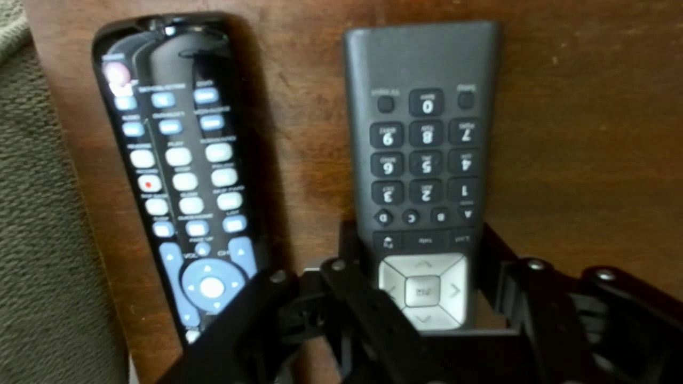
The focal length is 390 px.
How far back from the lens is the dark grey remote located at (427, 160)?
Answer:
Looks like 13 centimetres.
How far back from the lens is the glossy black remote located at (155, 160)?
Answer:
Looks like 14 centimetres.
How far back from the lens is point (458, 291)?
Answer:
Looks like 14 centimetres.
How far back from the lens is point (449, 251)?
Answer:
Looks like 14 centimetres.
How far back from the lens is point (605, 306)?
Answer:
Looks like 11 centimetres.
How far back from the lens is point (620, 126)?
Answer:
Looks like 16 centimetres.
